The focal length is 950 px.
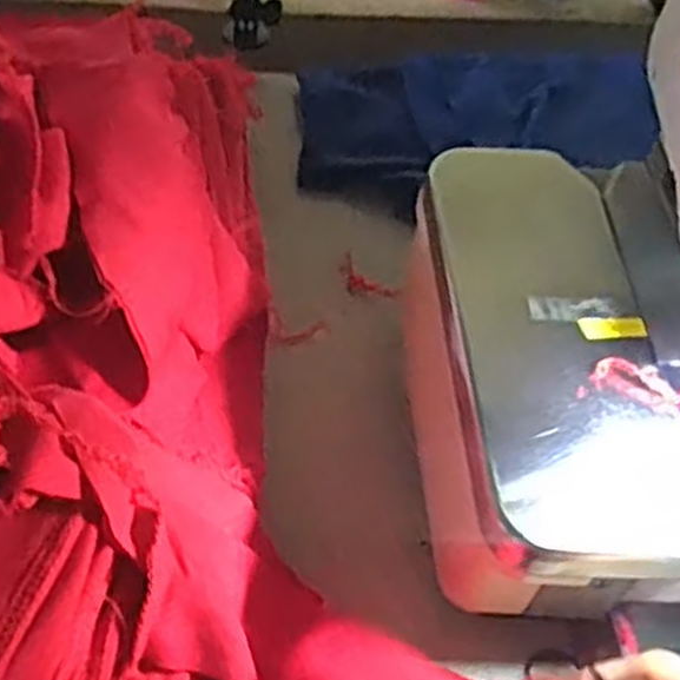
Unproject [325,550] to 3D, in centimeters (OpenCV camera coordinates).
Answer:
(-0.8, 10.8, 47.9)

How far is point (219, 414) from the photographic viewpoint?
0.44 meters

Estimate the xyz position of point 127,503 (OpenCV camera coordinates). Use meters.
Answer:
(-0.080, 0.062, 0.346)

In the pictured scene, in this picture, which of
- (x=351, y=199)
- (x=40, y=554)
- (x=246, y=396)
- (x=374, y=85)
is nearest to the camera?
(x=40, y=554)

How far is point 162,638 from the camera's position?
34.3 cm

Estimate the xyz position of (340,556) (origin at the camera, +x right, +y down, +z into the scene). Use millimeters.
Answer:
(-1, 110, 475)

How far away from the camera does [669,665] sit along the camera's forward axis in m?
0.30

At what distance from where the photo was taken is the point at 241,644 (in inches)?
13.86

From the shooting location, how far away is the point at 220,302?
46.7 centimetres

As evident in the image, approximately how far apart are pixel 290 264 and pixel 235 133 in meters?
0.08

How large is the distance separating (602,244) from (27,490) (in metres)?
0.28

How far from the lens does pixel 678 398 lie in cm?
38.4

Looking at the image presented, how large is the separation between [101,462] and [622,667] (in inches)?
7.42

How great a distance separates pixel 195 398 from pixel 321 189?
0.21 meters

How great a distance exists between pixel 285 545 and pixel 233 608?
0.415 ft

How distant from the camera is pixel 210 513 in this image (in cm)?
37.8

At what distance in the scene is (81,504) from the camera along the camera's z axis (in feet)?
1.10

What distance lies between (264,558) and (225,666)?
0.200ft

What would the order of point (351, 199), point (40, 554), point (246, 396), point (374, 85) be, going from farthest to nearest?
1. point (374, 85)
2. point (351, 199)
3. point (246, 396)
4. point (40, 554)

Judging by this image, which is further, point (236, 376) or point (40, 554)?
point (236, 376)

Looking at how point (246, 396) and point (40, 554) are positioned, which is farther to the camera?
point (246, 396)

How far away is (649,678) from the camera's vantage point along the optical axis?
30.4 centimetres

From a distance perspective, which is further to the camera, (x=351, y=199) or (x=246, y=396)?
(x=351, y=199)
